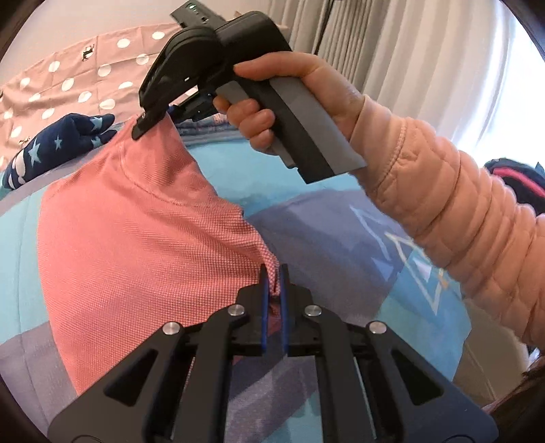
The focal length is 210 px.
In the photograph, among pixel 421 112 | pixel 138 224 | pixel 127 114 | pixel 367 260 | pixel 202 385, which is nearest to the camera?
pixel 202 385

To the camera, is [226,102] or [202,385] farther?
[226,102]

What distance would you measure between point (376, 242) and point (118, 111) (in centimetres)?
87.8

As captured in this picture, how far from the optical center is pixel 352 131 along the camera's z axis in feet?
0.393

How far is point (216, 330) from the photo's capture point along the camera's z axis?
0.061 meters

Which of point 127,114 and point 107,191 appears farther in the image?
point 127,114

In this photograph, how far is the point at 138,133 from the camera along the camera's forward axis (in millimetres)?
170

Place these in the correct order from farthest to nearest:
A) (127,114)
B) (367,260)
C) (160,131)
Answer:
1. (127,114)
2. (367,260)
3. (160,131)

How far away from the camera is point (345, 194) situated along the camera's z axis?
328 mm

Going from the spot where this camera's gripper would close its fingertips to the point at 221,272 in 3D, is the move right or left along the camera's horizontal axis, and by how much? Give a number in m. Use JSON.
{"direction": "left", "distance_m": 0.032}

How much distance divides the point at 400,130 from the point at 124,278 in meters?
0.222

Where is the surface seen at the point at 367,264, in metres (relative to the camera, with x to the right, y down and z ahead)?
(0.107, 0.054, 0.216)

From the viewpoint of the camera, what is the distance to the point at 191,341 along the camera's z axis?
0.059 m

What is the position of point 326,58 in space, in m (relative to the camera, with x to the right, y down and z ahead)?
(0.327, -0.957, 0.975)

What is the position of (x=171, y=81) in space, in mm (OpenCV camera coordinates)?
(-78, -104, 123)

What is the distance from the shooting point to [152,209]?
154 mm

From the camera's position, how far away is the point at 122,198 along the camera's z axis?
0.556ft

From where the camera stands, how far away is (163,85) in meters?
0.123

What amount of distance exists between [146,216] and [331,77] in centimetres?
17.4

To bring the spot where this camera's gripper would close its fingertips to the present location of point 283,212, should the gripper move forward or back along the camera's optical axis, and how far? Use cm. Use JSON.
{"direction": "forward", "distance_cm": 12.1}

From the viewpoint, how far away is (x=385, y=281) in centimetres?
20.1

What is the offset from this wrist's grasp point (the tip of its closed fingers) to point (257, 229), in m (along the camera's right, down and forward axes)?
(-0.016, -0.022, 0.091)

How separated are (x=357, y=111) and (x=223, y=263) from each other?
0.132m

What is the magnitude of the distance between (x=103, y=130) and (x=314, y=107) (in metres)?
0.501

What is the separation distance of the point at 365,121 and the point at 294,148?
0.167ft

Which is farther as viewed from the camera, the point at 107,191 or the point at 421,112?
the point at 421,112

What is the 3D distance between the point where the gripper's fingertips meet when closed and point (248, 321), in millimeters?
61
